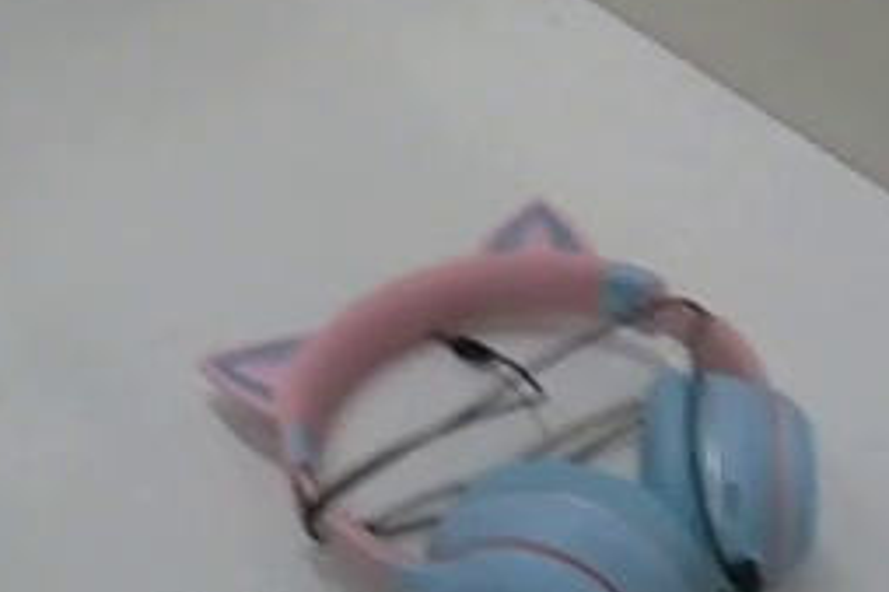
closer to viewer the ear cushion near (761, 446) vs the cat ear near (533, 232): ear cushion
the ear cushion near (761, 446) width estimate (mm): 55
